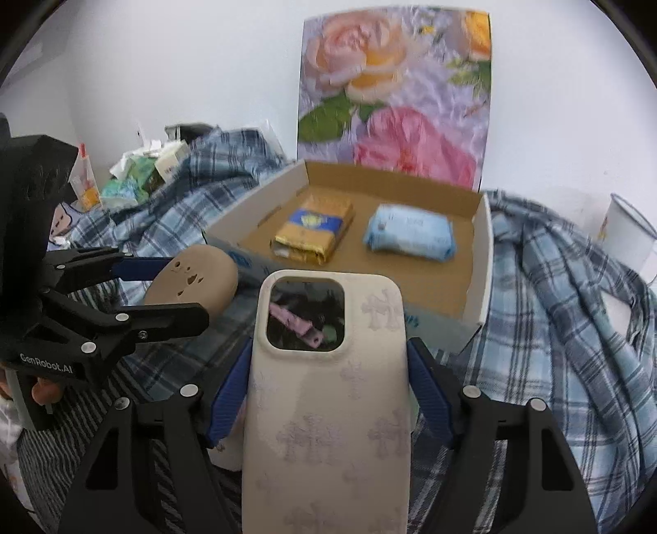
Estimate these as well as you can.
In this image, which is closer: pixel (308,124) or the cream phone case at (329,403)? The cream phone case at (329,403).
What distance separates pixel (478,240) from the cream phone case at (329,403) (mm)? 205 mm.
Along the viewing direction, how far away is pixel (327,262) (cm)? 22.7 cm.
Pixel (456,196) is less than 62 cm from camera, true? Yes.
